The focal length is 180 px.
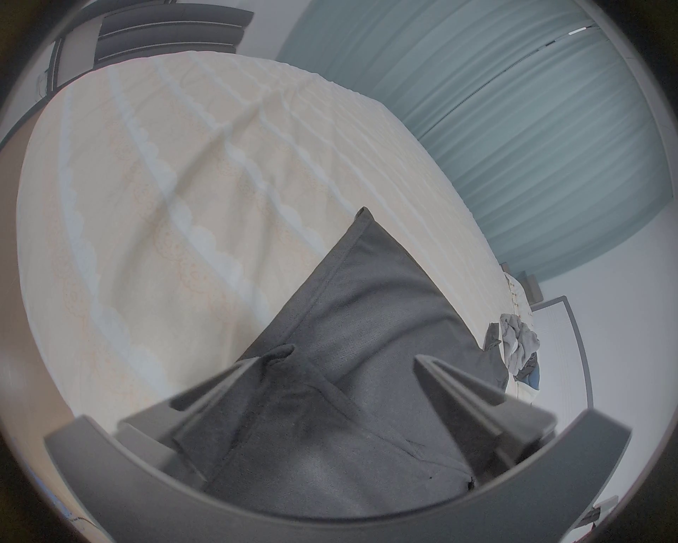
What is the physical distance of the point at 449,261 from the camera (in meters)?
0.349

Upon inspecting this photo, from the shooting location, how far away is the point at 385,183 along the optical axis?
296 mm

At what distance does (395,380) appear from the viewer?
14.9 cm

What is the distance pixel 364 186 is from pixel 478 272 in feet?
1.620

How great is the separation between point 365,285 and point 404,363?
0.289 feet

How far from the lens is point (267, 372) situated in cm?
10.1

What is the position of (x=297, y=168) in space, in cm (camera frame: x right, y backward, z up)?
(-4.5, -18.2, 11.4)

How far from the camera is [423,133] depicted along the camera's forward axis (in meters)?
1.091

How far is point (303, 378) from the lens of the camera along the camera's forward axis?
0.357 ft

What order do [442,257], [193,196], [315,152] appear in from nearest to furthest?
[193,196] < [315,152] < [442,257]

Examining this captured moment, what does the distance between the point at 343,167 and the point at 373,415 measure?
28.8cm

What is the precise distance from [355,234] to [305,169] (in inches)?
3.74

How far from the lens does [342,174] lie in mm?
228

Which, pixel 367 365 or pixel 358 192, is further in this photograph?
pixel 358 192

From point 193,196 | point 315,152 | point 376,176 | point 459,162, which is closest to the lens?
point 193,196

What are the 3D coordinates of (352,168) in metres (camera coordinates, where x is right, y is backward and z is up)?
(0.022, -0.250, 0.153)

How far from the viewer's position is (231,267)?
0.111m

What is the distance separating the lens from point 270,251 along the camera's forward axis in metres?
0.133

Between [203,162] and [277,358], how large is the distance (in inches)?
6.50

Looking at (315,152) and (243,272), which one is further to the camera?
(315,152)

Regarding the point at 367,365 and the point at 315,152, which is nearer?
the point at 367,365

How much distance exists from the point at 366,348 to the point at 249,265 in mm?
112

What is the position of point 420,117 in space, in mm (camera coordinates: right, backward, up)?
(612, -1028, 1138)
